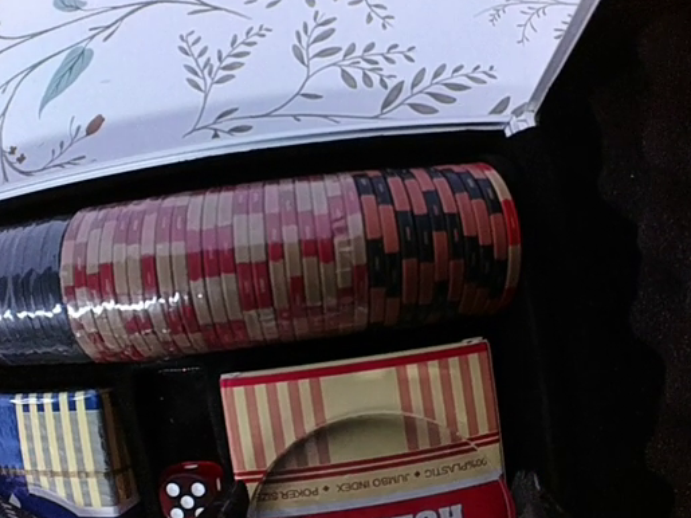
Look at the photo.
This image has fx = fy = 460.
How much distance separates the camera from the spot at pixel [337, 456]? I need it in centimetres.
9.6

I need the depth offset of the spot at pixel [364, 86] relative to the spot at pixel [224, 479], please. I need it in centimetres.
4.7

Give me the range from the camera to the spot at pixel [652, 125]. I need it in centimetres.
7.3

